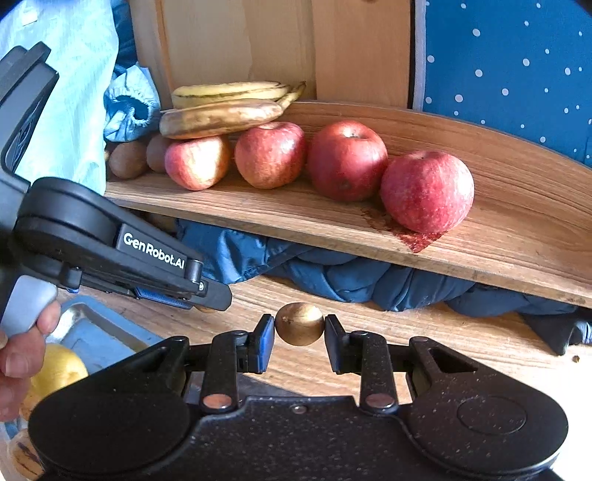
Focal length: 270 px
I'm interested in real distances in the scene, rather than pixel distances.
The spot at pixel [444, 340] and the spot at pixel [108, 212] are 239 mm apart.
Comparing the spot at pixel [313, 39] with the spot at pixel [124, 216], the object at greater depth is the spot at pixel [313, 39].
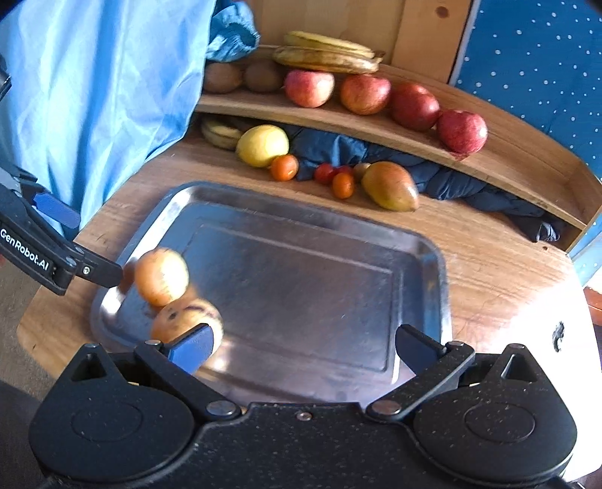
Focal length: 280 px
The spot at pixel [137, 243] and the spot at pixel [533, 264] are 493 mm apart.
Comparing the spot at pixel [514, 232] with the spot at pixel [137, 243], the object at greater depth is the spot at pixel [514, 232].
